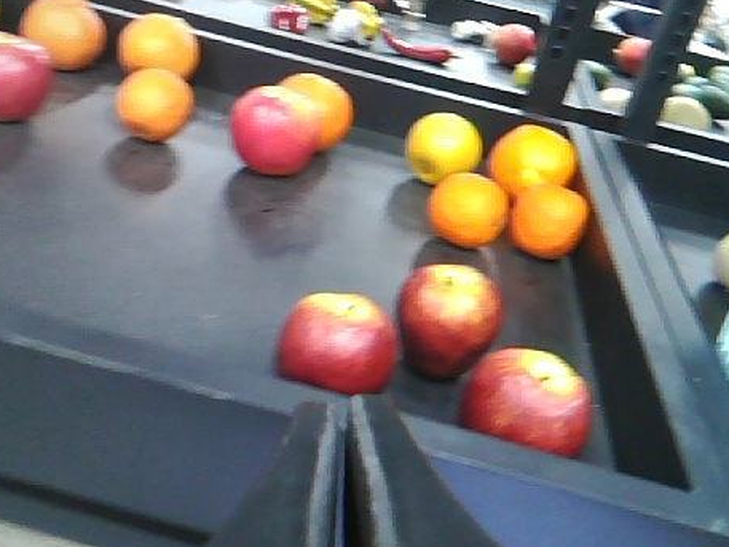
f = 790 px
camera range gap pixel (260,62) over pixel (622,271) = 0.38 m
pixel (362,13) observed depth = 1.46 m
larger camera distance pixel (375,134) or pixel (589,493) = Pixel (375,134)
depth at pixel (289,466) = 0.10 m
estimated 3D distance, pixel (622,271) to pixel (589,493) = 0.30 m
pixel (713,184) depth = 1.03 m
